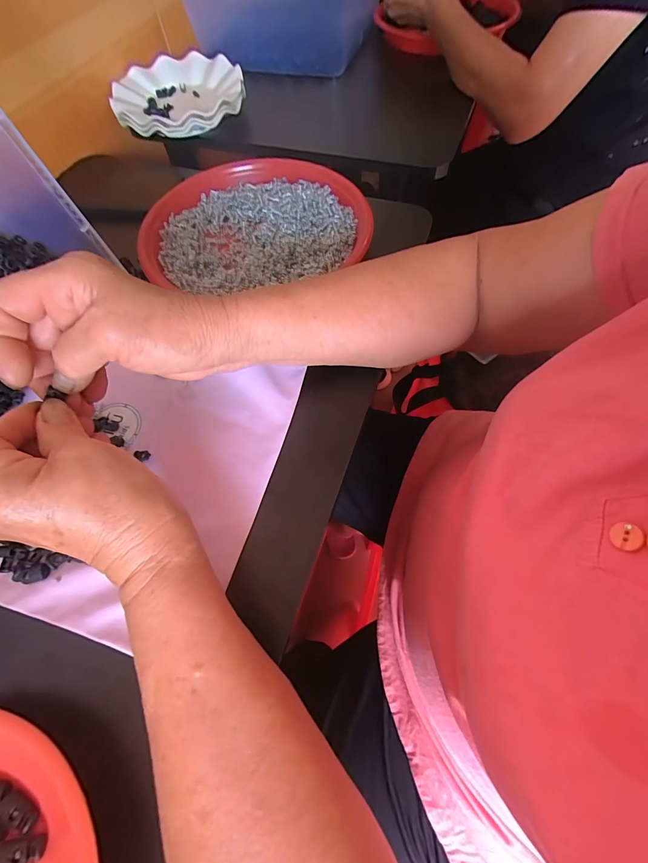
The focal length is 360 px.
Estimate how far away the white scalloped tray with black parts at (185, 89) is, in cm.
51.3
